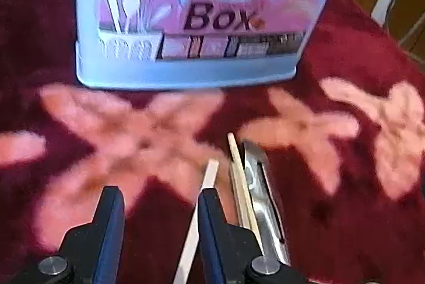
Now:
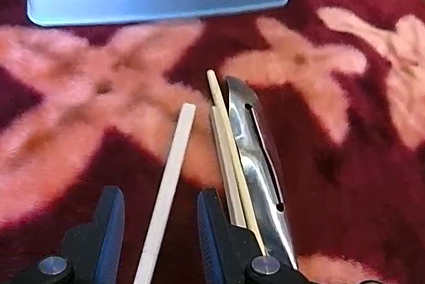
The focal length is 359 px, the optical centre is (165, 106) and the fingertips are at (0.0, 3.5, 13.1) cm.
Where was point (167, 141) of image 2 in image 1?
[196, 188]
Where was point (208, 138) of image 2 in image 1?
[228, 188]
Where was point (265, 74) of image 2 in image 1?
[274, 137]
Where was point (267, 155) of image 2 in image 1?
[273, 202]
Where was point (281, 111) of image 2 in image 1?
[286, 169]
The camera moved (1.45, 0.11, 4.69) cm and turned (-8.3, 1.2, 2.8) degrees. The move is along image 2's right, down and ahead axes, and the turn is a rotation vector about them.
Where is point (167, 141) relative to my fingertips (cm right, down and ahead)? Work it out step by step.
Same point in image 1: (196, 188)
Lens distortion: small
Without the rotation = (196, 188) rotated by (8.3, -1.2, -2.8) degrees = (190, 133)
Disparity in x = 190 - 167 = 23 px
Pixels from centre = 190 - 165 = 25 px
Depth = (focal length × move right - pixels from centre × move ahead) / disparity = (359 × 1.45 - 25 × 4.69) / 23 = (520.55 - 117.25) / 23 = 403.3 / 23 = 17.5 cm
Right of the camera = (x - centre x) × depth / focal length = (167 - 165) × 17.5 / 359 = 0.1 cm
Down from the camera = (y - centre y) × depth / focal length = (141 - 106) × 17.5 / 359 = 1.7 cm
From the fingertips = (right, down, depth) - fingertips = (0.1, 1.7, 17.5) - (0.0, 3.5, 13.1) = (0.1, -1.8, 4.4) cm
Between the fingers? no
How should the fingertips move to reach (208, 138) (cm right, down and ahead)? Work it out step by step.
Same point in image 1: (228, 188)
Lens distortion: too large to triangulate
Depth by eye ≈ 16.9 cm
Right of the camera = (x - centre x) × depth / focal length = (208 - 165) × 16.9 / 359 = 2.0 cm
Down from the camera = (y - centre y) × depth / focal length = (138 - 106) × 16.9 / 359 = 1.5 cm
From the fingertips = (right, down, depth) - fingertips = (2.0, 1.5, 16.9) - (0.0, 3.5, 13.1) = (2.0, -2.0, 3.8) cm
Between the fingers? no
